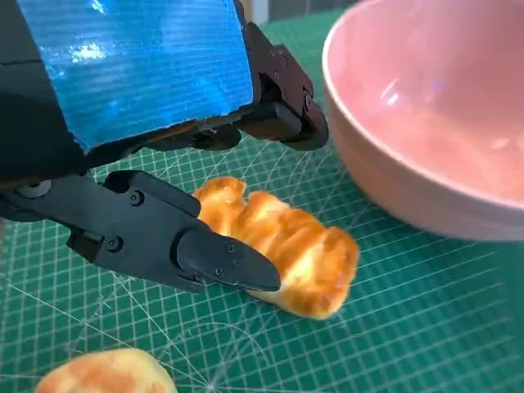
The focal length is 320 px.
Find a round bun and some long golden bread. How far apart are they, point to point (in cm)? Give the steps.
Round bun: at (102, 373), depth ≈ 14.8 cm
Long golden bread: at (304, 246), depth ≈ 18.1 cm
Offset in the image plane ≈ 11.2 cm
Depth offset = 18.1 - 14.8 = 3.3 cm
Distance = √(offset in the image plane² + depth offset²) = √(11.2² + 3.3²) = 11.7 cm
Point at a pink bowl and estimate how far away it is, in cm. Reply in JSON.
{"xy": [426, 123], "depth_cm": 27.4}
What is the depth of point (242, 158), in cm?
27.2
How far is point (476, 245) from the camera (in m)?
0.227
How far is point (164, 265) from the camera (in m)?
0.094
